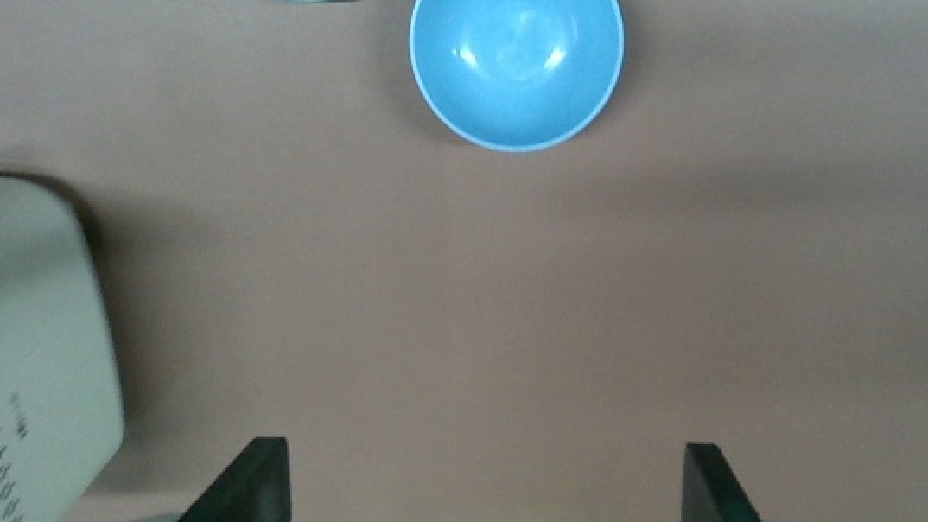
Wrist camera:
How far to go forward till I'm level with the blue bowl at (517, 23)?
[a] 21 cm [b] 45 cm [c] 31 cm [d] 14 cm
c
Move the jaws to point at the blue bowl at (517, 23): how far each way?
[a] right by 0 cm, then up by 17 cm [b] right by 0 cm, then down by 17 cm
a
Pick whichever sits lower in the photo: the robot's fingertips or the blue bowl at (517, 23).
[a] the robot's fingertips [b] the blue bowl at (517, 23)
a
